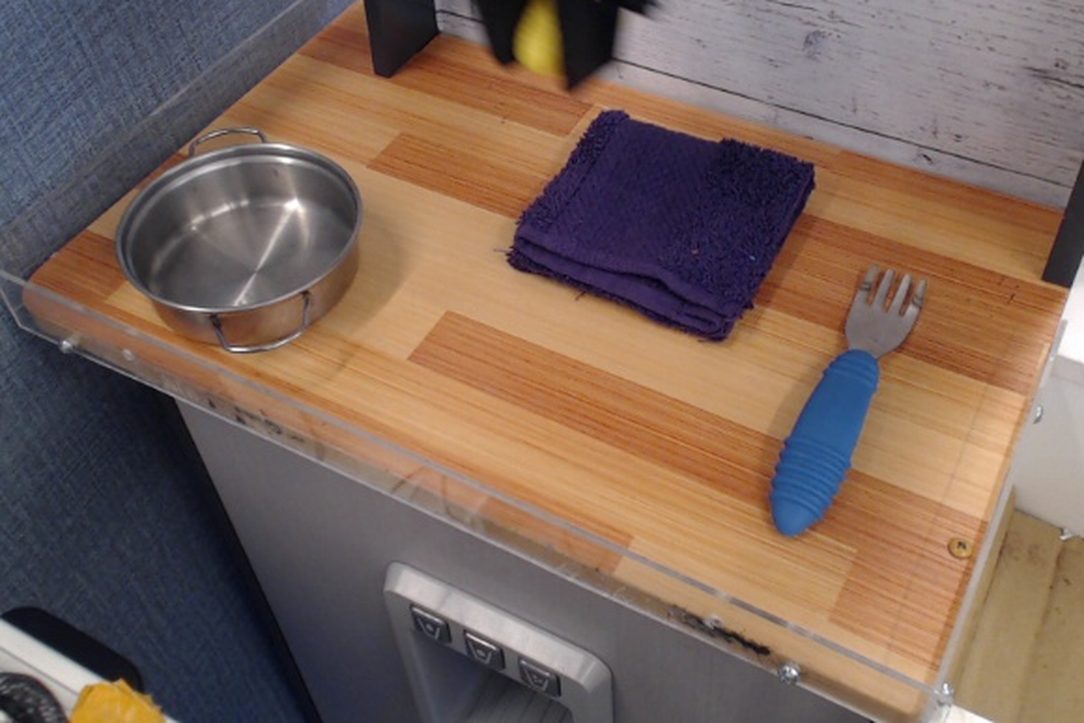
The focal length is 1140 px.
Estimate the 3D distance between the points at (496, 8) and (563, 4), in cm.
4.0
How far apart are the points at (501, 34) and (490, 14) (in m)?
0.010
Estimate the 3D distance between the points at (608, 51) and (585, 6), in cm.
3.7
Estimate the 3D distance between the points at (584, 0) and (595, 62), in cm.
3.8
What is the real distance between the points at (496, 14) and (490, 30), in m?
0.008
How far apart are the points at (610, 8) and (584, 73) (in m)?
0.026
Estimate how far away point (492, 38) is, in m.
0.440
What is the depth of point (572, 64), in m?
0.417
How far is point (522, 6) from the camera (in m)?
0.441
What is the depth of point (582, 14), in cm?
39.9
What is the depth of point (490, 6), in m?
0.428
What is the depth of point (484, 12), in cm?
43.3
